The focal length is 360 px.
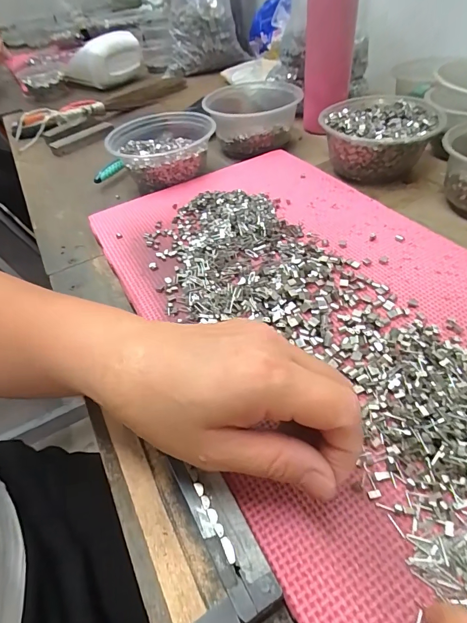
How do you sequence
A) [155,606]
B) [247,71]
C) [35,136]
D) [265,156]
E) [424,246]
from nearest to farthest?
1. [155,606]
2. [424,246]
3. [265,156]
4. [35,136]
5. [247,71]

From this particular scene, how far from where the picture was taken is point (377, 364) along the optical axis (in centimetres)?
24.0

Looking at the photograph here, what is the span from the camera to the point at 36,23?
1.337 metres

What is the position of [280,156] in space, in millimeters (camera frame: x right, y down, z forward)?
(62, -205, 478)

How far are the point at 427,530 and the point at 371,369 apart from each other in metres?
0.092

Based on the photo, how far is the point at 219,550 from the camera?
16.5 centimetres

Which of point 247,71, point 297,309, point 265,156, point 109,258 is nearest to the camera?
point 297,309

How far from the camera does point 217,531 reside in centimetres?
16.9

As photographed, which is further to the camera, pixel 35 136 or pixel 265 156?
pixel 35 136

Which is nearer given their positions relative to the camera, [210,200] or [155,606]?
[155,606]

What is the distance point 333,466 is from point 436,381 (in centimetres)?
10.3

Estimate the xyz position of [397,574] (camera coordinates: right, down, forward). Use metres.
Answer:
(0.075, 0.121, 0.166)

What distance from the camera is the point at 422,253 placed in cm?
31.5

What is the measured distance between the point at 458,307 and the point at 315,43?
1.413ft

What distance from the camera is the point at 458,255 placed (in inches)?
12.16

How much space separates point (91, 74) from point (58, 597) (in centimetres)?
92.4

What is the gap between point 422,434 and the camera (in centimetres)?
20.3

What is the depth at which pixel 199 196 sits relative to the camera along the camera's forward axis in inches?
15.94

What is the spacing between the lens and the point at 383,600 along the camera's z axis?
16.0 centimetres

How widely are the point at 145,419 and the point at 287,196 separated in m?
0.310

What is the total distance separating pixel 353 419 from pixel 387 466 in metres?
0.072

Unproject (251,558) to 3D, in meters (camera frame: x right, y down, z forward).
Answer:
(0.008, 0.111, 0.162)

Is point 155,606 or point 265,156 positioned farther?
point 265,156
